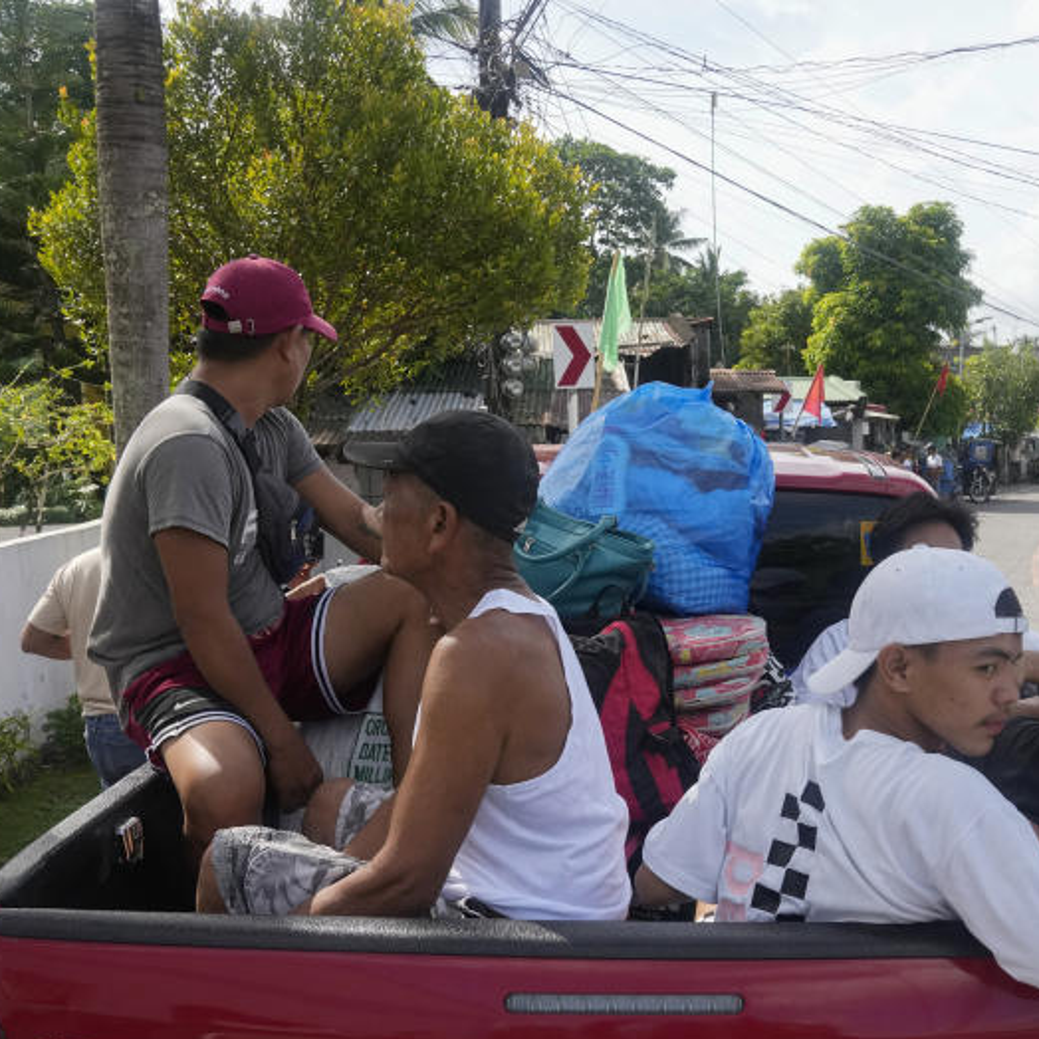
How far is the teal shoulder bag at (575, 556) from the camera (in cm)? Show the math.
Opposite edges: (514, 562), (653, 562)
True span ≈ 32.8 cm
Apparent span = 653 - 514 = 139 px
Focal length ≈ 1390 px
Depth = focal length * true span / apparent span = 1390 * 32.8 / 139 = 328.0 cm
